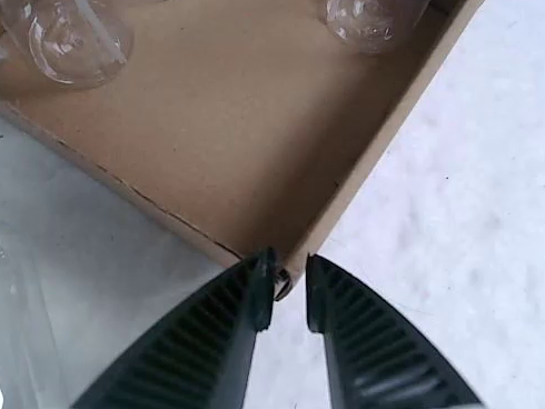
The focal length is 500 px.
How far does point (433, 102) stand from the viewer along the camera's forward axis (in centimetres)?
22.3

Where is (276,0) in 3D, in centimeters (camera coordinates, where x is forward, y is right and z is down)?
(23.1, 0.2, -9.3)

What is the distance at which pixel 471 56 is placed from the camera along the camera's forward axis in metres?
0.233

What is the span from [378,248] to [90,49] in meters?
0.143

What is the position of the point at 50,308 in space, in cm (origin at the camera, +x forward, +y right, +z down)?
(18.5, -7.8, 3.7)

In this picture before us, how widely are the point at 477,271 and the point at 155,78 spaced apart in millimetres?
155

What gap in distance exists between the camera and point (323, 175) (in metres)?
0.206

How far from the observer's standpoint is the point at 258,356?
18.4cm

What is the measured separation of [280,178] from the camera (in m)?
0.204

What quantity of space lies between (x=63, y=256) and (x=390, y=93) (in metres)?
0.148

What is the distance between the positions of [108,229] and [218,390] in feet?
0.385

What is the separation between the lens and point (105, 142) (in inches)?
8.06

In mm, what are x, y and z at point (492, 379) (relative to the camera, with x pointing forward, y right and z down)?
(186, 84, 67)

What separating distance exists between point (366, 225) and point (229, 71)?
8.7 centimetres

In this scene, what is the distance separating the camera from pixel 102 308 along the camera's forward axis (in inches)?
7.34

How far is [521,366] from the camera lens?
188 millimetres

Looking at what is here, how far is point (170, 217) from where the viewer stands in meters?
0.182

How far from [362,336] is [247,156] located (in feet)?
0.379
